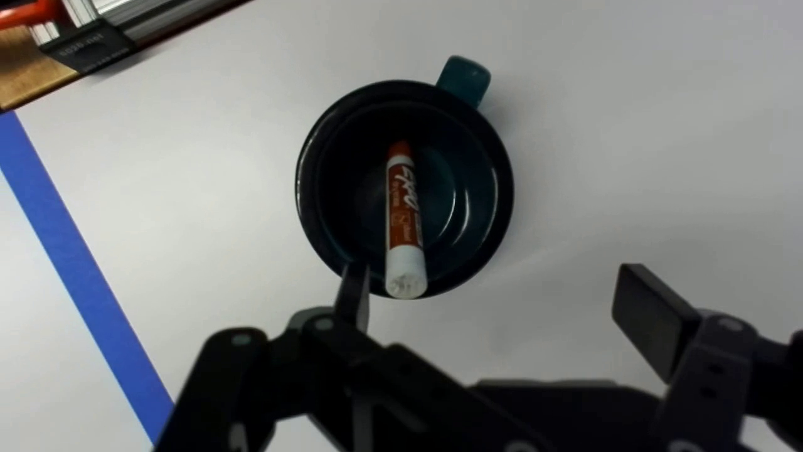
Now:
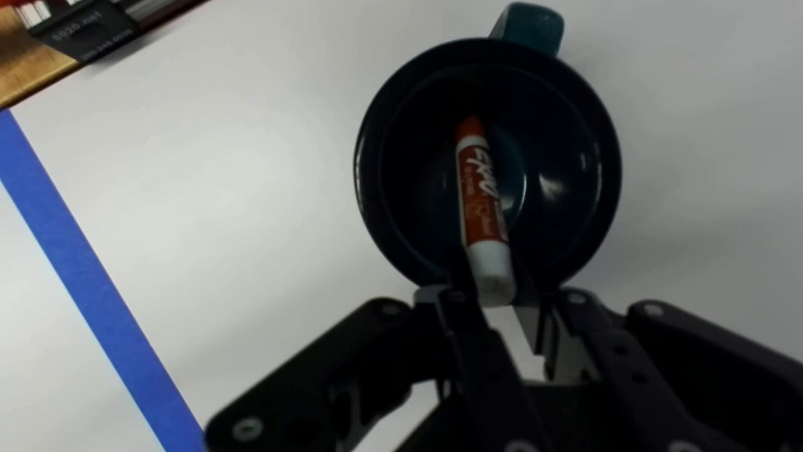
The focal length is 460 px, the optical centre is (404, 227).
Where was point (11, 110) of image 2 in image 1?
[16, 112]
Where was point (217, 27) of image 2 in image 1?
[205, 49]
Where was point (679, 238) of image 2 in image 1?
[599, 252]
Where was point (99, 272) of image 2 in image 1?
[88, 259]
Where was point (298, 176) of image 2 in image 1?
[270, 183]
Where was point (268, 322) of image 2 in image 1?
[237, 310]
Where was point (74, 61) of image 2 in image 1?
[75, 72]
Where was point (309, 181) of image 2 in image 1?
[280, 187]
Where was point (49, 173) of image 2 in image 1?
[47, 169]
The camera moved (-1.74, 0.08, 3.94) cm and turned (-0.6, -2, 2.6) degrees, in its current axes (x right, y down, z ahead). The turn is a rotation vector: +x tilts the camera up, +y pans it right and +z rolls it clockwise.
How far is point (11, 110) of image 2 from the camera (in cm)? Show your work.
Match in image 1: (16, 112)
Lens distortion: small
Corrected for the turn = (16, 112) rotated by (0.6, 2, -2.6) degrees = (37, 127)
Parallax in x = 37 - 11 = 26 px
Pixels from centre = 37 - 404 = -367 px
Depth = (focal length * move right - pixels from centre * move ahead) / parallax = (460 * (-1.74) - (-367) * 3.94) / 26 = (-800.4 - (-1445.98)) / 26 = 645.58 / 26 = 24.8 cm
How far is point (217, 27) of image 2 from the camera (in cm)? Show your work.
Match in image 1: (205, 49)
Lens distortion: small
Corrected for the turn = (205, 49) rotated by (0.6, 2, -2.6) degrees = (215, 55)
Parallax in y = 55 - 27 = 28 px
Pixels from centre = 55 - 227 = -172 px
Depth = (focal length * move down - pixels from centre * move ahead) / parallax = (460 * 0.08 - (-172) * 3.94) / 28 = (36.8 - (-677.68)) / 28 = 714.48 / 28 = 25.5 cm
